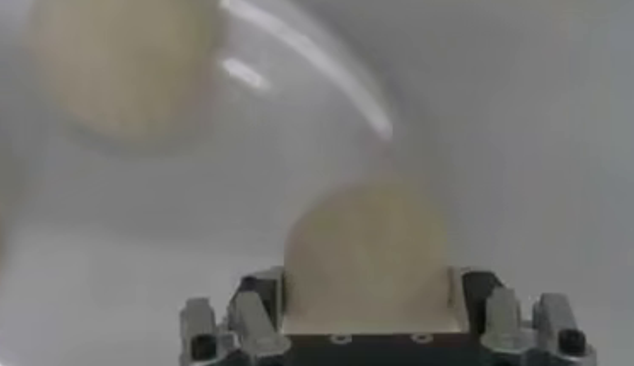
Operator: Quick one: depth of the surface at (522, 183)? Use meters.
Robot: ~0.326 m
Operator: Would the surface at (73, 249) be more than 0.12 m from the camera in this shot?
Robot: Yes
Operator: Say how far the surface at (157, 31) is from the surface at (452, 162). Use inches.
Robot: ~6.8 in
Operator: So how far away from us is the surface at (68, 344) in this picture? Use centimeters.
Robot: ~27.2 cm
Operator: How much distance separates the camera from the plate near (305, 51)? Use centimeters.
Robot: ~27.9 cm
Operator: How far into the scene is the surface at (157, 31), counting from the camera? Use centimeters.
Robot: ~27.0 cm
